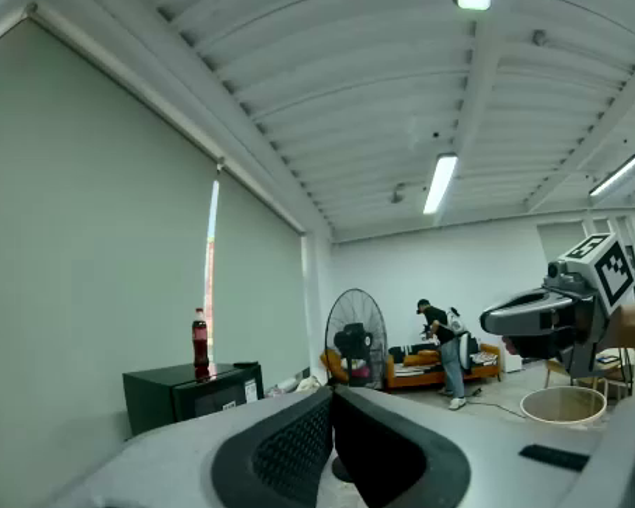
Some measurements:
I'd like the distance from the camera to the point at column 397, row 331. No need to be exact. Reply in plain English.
The distance from the camera to the point at column 397, row 331 is 3.3 meters.
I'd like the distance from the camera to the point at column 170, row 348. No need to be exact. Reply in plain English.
The distance from the camera to the point at column 170, row 348 is 1.0 meters.
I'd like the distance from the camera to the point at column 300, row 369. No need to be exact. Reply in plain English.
The distance from the camera to the point at column 300, row 369 is 2.4 meters.
